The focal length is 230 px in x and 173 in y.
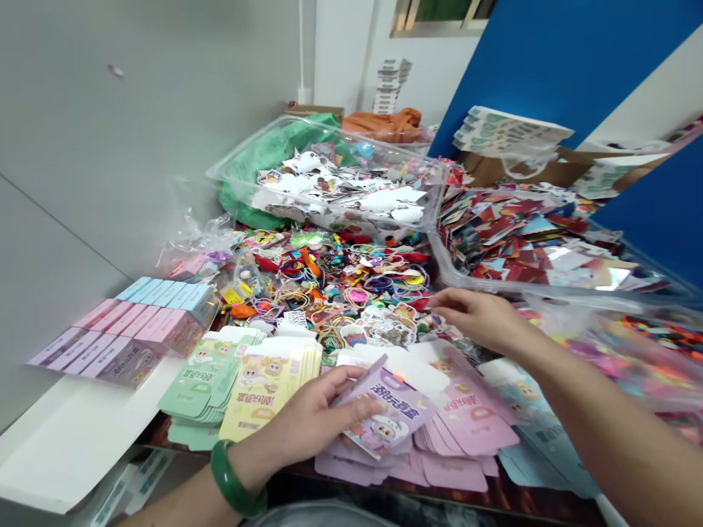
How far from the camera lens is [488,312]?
0.885 feet

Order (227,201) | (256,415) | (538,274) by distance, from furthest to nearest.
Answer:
(227,201) → (538,274) → (256,415)

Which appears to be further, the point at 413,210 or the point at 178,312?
the point at 413,210

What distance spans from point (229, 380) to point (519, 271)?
0.503m

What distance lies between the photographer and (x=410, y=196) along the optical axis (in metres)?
0.539

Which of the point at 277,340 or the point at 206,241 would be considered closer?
the point at 277,340

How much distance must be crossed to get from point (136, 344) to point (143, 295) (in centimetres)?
10.4

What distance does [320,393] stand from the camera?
215mm

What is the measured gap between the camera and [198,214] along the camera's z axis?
48.3 centimetres

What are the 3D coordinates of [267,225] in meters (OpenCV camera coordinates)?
(-0.224, -0.135, 0.580)

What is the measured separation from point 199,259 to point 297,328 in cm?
27.7

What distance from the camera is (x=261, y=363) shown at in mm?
285

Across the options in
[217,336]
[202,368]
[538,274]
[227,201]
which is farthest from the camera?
[227,201]

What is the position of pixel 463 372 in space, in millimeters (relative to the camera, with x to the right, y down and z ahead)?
(145, 194, 338)

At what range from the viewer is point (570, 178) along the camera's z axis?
1022mm

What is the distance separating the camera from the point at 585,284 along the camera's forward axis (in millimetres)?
436

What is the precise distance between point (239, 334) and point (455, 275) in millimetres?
360

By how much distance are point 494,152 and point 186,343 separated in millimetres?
1214

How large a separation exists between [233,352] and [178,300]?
0.473 feet

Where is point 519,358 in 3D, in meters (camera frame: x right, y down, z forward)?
(0.152, 0.118, 0.247)

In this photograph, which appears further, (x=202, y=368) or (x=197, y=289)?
(x=197, y=289)

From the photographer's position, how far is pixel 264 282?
15.95 inches

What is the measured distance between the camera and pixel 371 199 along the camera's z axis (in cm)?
50.6
